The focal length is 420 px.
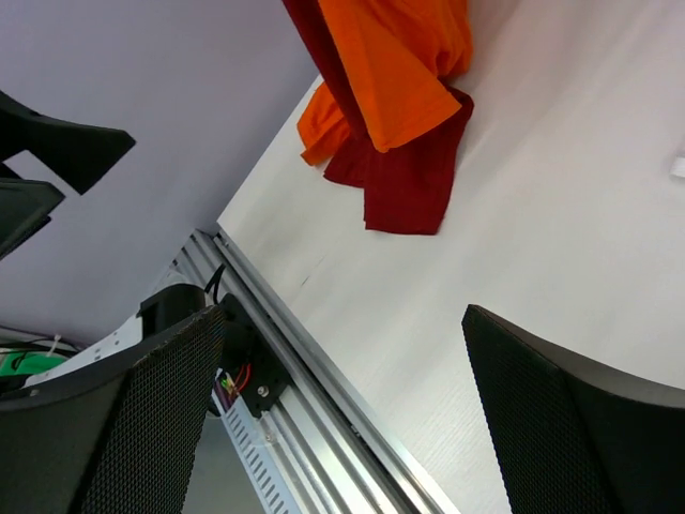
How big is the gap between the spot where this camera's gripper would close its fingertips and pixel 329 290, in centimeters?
38.1

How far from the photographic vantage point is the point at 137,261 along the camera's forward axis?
760mm

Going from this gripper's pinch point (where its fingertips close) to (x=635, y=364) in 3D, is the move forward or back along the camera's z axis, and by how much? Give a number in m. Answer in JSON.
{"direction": "forward", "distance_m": 0.161}

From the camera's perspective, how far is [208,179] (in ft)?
2.491

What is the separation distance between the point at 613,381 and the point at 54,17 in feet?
2.337

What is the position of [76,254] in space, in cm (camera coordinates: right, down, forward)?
(-45.0, -1.2, 69.1)

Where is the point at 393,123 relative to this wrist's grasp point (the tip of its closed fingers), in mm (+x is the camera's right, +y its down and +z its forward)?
(44, -146, 236)

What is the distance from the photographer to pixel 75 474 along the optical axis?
6.9 centimetres

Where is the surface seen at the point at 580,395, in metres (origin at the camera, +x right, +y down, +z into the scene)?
(0.042, 0.024, 0.075)

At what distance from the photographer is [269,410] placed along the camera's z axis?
515mm

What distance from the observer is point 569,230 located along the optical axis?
37.6 cm

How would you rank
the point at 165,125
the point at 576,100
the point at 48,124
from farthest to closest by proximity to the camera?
the point at 165,125
the point at 576,100
the point at 48,124

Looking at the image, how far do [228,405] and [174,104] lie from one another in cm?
47.2

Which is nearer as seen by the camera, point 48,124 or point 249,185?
point 48,124

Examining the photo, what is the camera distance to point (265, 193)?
27.34 inches

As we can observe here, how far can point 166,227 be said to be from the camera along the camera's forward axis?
760 mm

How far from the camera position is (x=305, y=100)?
742 mm

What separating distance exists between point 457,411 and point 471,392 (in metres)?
0.022

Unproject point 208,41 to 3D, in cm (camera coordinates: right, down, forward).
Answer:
(-21.7, -34.5, 65.1)

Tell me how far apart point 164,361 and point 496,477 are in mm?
329

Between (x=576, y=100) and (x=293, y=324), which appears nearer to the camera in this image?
(x=576, y=100)

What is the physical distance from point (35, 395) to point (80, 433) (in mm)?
12

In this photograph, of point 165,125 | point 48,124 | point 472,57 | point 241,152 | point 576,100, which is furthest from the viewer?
point 241,152

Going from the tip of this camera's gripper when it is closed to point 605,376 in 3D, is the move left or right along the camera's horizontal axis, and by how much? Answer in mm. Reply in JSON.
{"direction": "right", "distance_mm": 53}

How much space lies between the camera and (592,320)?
0.339 meters

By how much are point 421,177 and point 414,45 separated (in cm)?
13.9
